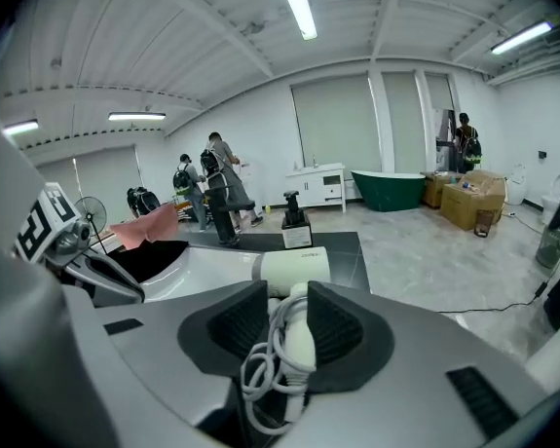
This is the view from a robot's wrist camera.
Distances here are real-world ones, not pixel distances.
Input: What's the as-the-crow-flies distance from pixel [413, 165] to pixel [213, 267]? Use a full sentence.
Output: Pixel [413, 165] and pixel [213, 267] sit about 346 centimetres from each other.
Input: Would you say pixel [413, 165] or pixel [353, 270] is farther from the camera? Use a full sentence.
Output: Of pixel [413, 165] and pixel [353, 270], the one with the larger depth is pixel [413, 165].
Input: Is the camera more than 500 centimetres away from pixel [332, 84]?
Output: no
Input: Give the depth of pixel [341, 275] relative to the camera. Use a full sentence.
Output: Looking through the camera, pixel [341, 275] is about 26 centimetres away.
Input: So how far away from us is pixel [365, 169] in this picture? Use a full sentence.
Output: The camera's distance to pixel [365, 169] comes out to 251 centimetres.
